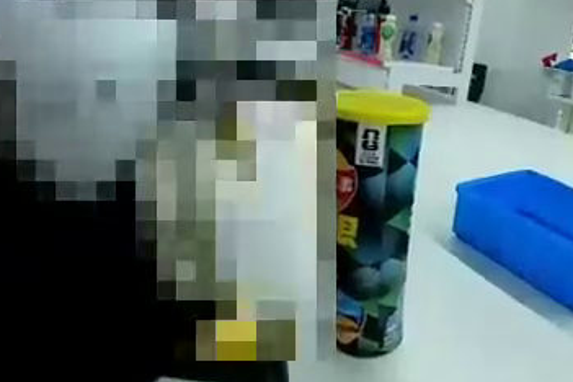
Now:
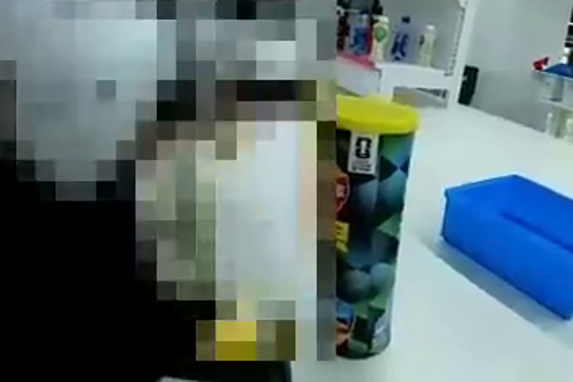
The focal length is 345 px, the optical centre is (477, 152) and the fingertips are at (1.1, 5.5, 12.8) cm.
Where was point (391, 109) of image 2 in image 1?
[399, 101]
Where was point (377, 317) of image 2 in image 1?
[388, 315]
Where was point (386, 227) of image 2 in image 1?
[396, 222]
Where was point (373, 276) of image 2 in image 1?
[383, 273]
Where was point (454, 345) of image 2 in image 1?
[467, 342]
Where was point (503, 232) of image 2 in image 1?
[516, 228]
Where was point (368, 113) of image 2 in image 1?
[375, 105]
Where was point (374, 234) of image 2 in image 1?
[384, 229]
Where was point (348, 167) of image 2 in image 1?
[355, 159]
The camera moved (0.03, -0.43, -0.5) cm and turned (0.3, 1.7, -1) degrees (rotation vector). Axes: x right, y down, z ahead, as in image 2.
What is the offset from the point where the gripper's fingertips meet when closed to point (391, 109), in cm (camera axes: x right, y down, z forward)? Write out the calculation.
Same point in image 1: (399, 101)
Lens distortion: small
Without the rotation = (399, 101) rotated by (-0.3, -1.7, 1) degrees = (389, 101)
Shift in y = 101 - 109 = -8 px, too small to triangulate
Depth by eye ~ 22.1 cm
Right of the camera ~ -5.7 cm
Down from the camera ~ -2.9 cm
Offset = (right, down, depth) - fingertips = (-5.7, -2.9, 22.1) - (1.1, 5.5, 12.8) = (-6.8, -8.4, 9.3) cm
Would the fingertips close on that exact spot? no
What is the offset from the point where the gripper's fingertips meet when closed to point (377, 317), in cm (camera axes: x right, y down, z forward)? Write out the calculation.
Same point in image 1: (388, 315)
Lens distortion: too large to triangulate
Depth by eye ~ 23.9 cm
Right of the camera ~ -7.8 cm
Down from the camera ~ 12.8 cm
Offset = (right, down, depth) - fingertips = (-7.8, 12.8, 23.9) - (1.1, 5.5, 12.8) = (-8.9, 7.3, 11.1) cm
Would the fingertips close on that exact spot? no
